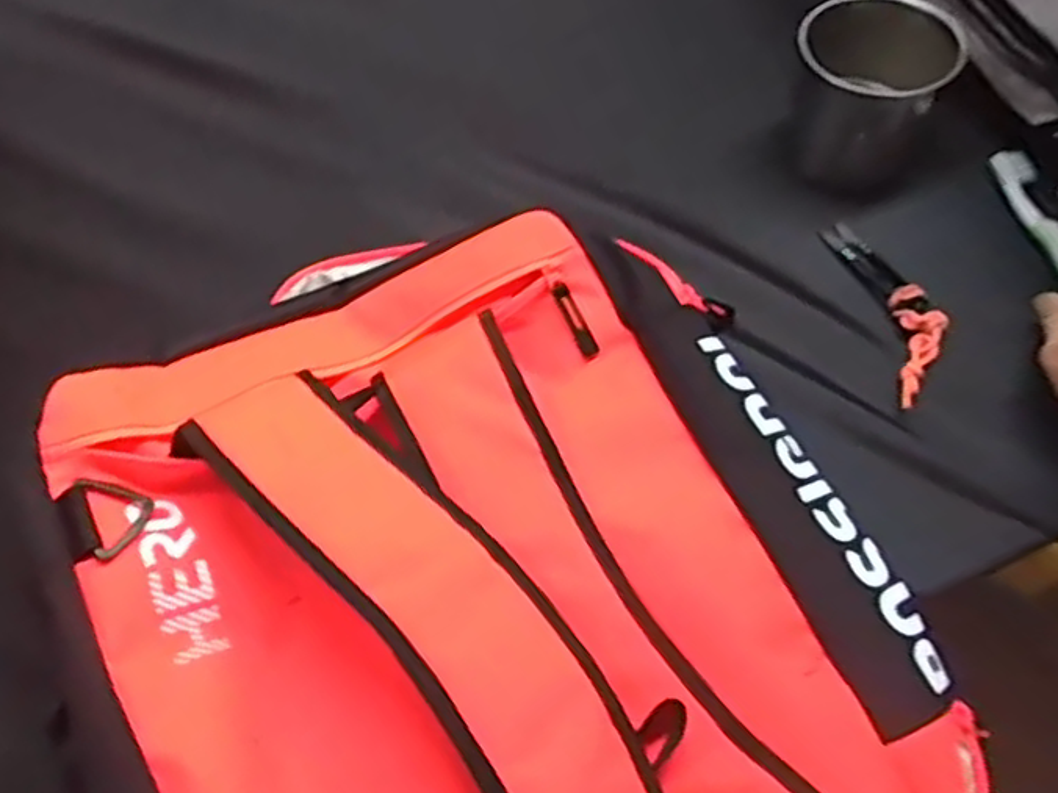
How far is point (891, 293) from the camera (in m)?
0.585
